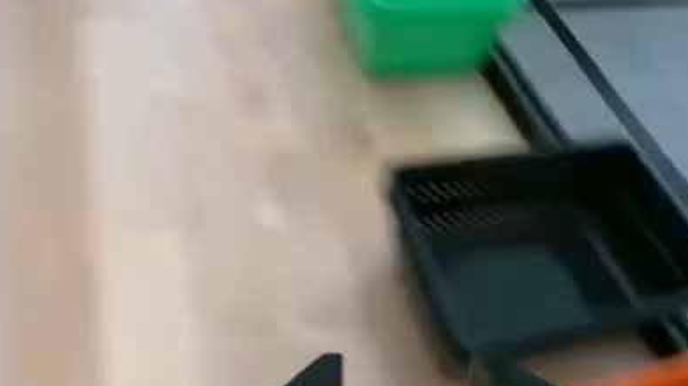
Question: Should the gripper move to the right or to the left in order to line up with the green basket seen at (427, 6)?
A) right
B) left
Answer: A

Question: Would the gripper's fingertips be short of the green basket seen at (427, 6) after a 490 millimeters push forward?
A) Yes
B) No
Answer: B

